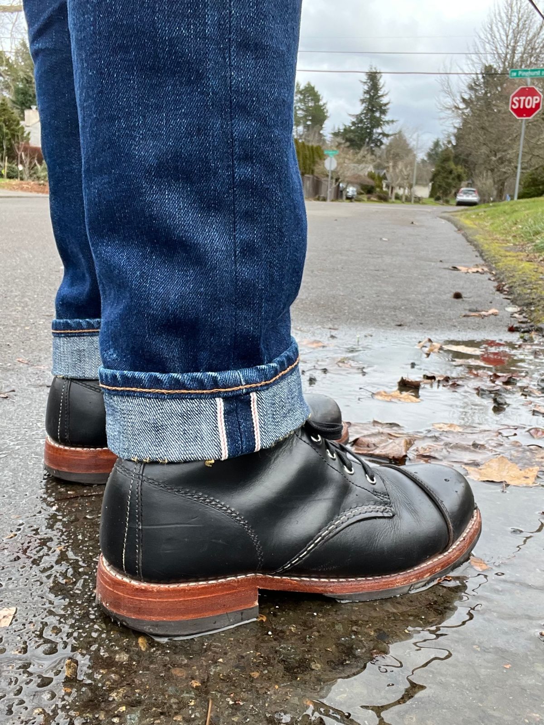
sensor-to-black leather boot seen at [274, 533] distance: 785 millimetres
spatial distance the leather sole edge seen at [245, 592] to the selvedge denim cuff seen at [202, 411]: 161 millimetres
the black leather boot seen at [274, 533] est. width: 111 millimetres
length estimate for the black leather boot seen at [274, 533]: 306 millimetres
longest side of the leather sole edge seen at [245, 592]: 293 millimetres
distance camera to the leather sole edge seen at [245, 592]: 785 millimetres
